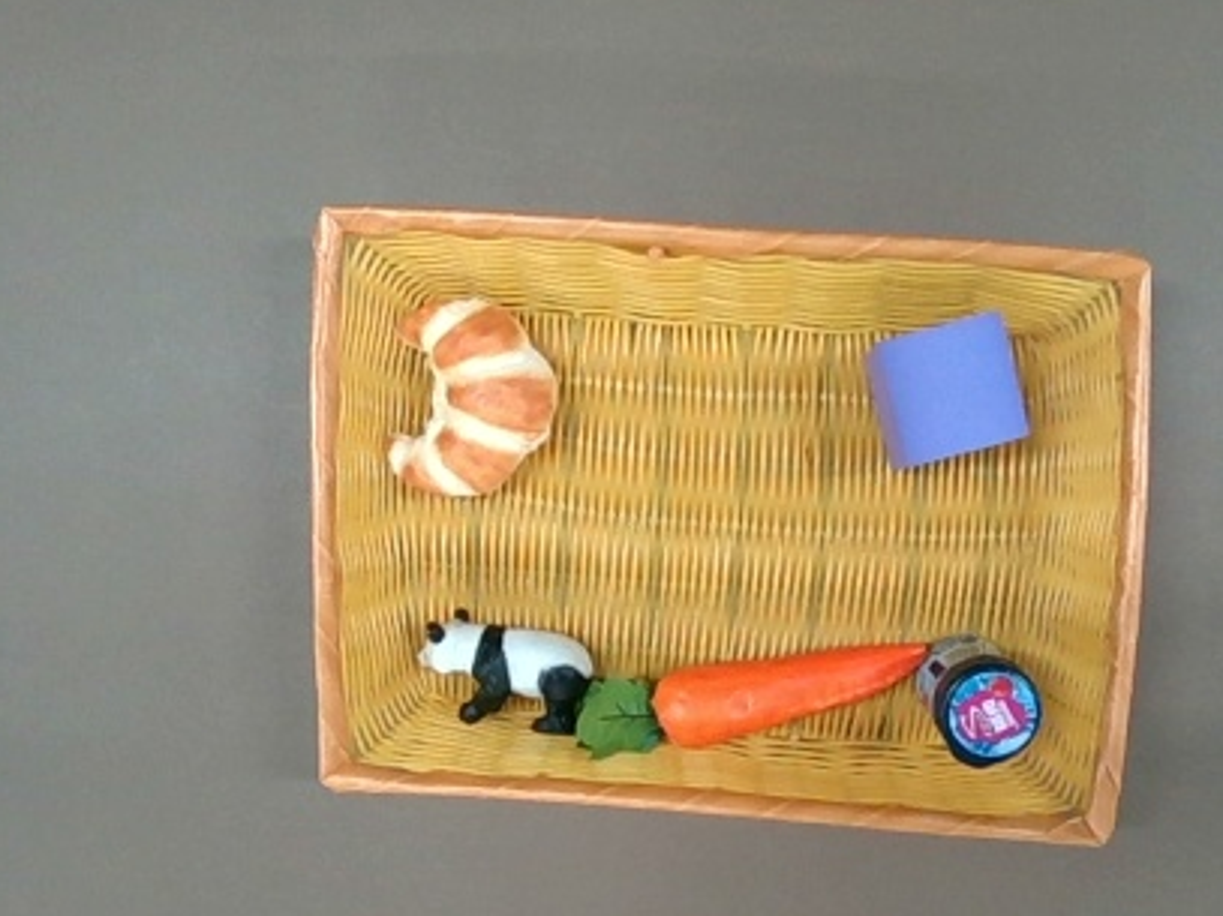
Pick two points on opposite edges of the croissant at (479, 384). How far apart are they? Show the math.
Real size ≈ 9.4 cm
Opposite edges: (464, 496), (490, 305)
Size in pixels = √((490 − 464)² + (496 − 305)²) = 193 px
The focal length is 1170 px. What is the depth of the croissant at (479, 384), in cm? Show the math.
Distance from the camera = focal length × real size ÷ size in pixels = 1170 × 9.4 ÷ 193 = 57.0 cm
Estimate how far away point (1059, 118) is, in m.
0.59
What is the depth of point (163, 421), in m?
0.62
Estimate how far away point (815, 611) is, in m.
0.62
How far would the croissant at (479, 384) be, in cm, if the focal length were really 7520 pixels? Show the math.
Distance from the camera = focal length × real size ÷ size in pixels = 7520 × 9.4 ÷ 193 = 366.3 cm
